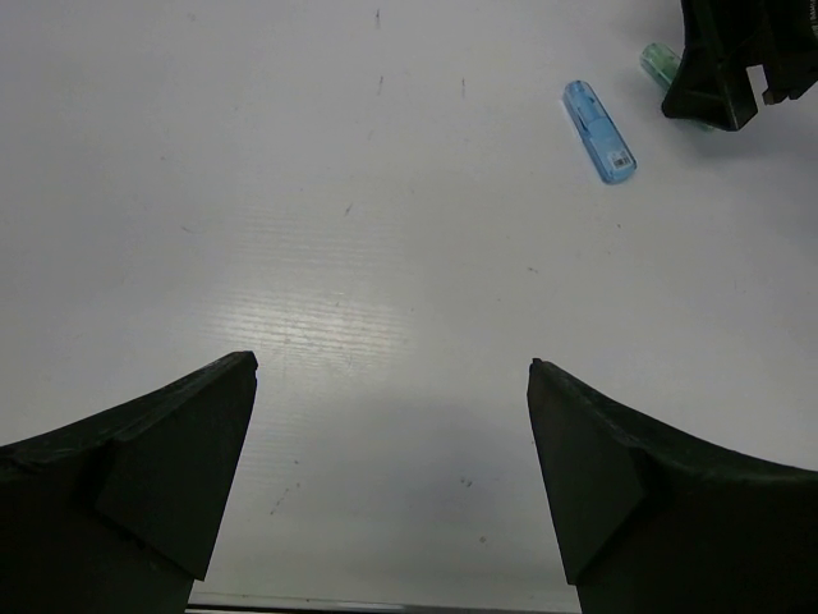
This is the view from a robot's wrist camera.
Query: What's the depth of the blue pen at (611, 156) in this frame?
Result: ~14.7 inches.
